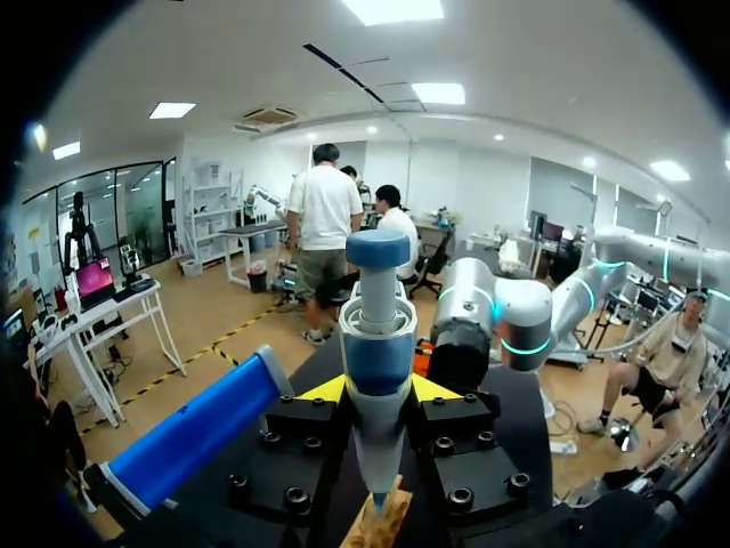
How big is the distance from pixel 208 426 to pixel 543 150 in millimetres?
5160

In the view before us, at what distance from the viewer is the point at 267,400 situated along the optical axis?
27.1 cm

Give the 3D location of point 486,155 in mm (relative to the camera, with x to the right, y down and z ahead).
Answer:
(2290, -2689, 4142)

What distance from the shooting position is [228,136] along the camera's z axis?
349.6 cm

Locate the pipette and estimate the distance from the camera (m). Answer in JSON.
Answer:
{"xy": [379, 364], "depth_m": 0.078}

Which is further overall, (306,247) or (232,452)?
(306,247)

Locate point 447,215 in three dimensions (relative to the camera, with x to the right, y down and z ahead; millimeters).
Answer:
(1190, -1167, 3802)

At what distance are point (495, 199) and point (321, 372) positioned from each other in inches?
198.17

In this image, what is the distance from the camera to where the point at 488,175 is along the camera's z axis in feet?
14.02

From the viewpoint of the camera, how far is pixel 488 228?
4.64 metres

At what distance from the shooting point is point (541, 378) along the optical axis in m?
1.58

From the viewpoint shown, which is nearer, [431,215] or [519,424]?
[519,424]

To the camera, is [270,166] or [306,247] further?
[270,166]

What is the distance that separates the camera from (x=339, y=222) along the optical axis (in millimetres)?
1655

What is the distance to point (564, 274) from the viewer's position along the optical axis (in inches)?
120.92

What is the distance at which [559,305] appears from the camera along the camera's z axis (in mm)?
387

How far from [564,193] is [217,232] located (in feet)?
23.39

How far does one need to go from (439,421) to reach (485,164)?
210.76 inches
